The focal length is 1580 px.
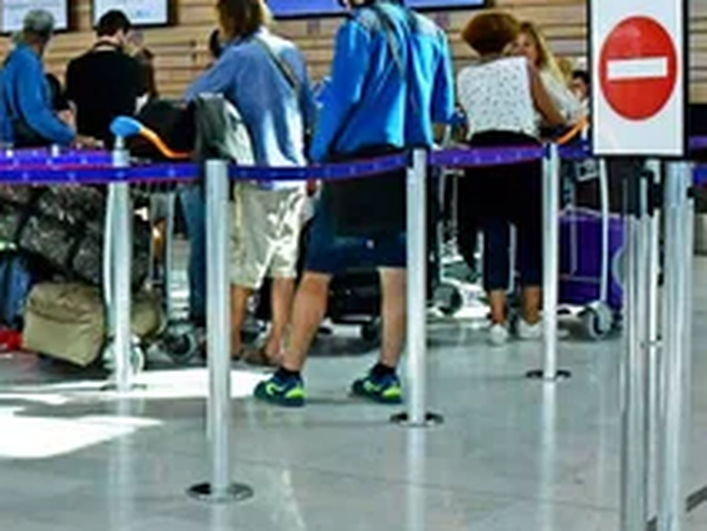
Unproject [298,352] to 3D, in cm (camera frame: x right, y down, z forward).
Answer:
(-22, 34, 621)

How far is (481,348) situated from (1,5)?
10.9 metres

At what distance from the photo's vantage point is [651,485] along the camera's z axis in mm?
4558

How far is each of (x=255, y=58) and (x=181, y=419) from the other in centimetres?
154

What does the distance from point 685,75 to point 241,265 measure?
325 centimetres

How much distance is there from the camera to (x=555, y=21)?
14116mm

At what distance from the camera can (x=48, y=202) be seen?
24.0ft

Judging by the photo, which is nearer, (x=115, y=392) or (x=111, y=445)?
(x=111, y=445)

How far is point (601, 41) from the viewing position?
368 cm

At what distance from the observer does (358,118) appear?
19.8ft

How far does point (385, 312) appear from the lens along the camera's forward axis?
20.3ft

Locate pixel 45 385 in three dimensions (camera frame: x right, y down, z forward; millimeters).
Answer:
(-1315, 516, 6646)

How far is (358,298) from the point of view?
780cm

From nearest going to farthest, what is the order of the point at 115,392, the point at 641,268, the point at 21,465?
1. the point at 641,268
2. the point at 21,465
3. the point at 115,392

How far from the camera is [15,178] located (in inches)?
218

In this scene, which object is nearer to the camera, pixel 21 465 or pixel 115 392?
pixel 21 465

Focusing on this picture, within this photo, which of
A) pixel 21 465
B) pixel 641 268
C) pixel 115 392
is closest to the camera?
pixel 641 268

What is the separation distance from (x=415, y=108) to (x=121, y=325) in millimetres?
1551

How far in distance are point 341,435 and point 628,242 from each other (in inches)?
80.3

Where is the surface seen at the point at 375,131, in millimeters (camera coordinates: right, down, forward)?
(75, -504, 6042)

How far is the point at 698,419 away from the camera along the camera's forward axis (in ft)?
19.6

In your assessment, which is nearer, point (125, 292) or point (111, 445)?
point (111, 445)

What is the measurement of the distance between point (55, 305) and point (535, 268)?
102 inches
